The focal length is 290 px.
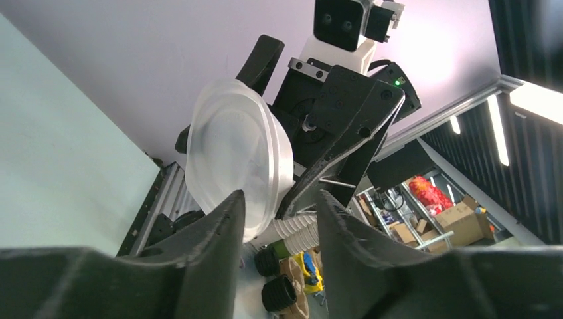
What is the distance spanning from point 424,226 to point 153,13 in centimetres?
362.6

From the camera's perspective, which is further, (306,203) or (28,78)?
(28,78)

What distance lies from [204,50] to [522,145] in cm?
309.9

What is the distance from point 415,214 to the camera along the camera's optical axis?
358.7 centimetres

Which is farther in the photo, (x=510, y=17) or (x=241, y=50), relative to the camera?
(x=510, y=17)

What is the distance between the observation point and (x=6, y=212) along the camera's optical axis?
387mm

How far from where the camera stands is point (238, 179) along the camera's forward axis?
0.551 feet

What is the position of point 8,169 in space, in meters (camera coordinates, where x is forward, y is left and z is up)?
(0.418, 0.406, -0.013)

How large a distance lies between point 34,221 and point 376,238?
0.515m

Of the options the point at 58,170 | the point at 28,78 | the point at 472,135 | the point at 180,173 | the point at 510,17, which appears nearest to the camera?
the point at 58,170

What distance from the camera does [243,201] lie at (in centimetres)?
14.8

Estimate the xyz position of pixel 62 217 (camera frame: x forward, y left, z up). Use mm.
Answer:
(454, 354, -92)

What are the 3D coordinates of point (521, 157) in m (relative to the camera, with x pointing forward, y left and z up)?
(2.693, -2.275, 0.033)

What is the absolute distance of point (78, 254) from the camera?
0.129 ft

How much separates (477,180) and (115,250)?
13.754ft

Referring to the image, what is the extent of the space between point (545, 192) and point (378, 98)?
338.2cm

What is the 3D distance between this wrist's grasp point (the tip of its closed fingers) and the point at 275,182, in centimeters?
0.7

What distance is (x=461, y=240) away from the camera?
3310 millimetres

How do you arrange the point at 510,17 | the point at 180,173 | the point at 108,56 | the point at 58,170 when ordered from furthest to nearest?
the point at 510,17 > the point at 180,173 > the point at 108,56 > the point at 58,170

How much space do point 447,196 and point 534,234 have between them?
3.191ft

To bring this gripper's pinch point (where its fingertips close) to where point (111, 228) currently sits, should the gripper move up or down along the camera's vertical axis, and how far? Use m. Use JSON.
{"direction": "down", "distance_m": 0.109}

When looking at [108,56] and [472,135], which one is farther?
[472,135]

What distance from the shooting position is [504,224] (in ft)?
10.459

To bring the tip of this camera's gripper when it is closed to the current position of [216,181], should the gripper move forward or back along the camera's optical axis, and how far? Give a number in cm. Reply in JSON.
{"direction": "forward", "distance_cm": 3.0}

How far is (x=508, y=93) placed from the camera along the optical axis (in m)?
0.746

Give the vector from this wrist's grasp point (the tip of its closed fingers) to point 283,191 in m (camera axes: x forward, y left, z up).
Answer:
(0.008, -0.002, 0.001)

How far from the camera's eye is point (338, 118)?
222mm
